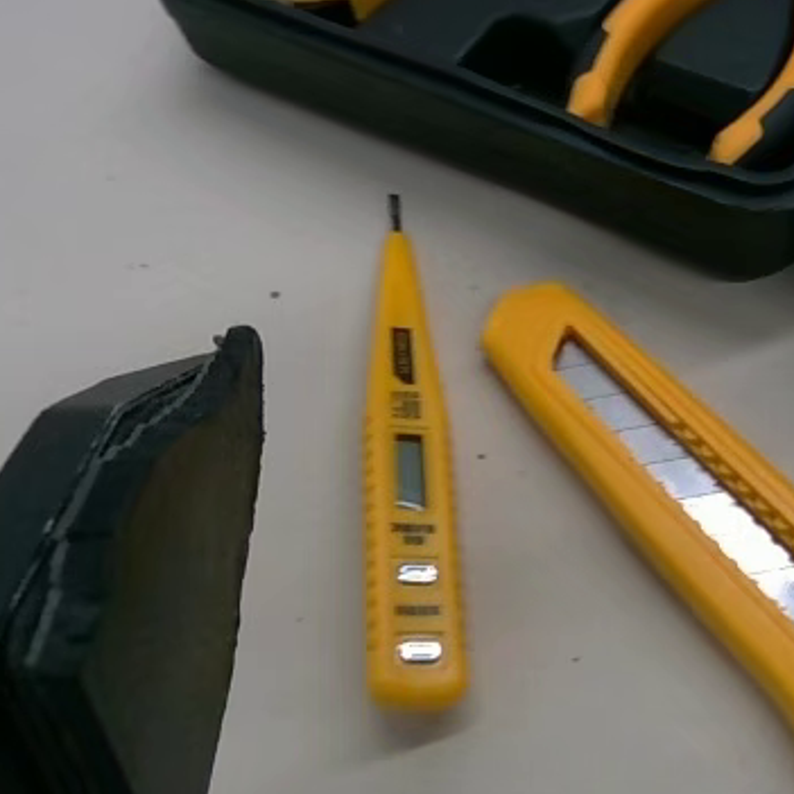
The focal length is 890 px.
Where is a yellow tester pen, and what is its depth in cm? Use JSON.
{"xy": [412, 568], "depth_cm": 17.5}
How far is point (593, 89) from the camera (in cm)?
21.6
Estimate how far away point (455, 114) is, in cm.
22.3
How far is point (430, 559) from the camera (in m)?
0.176
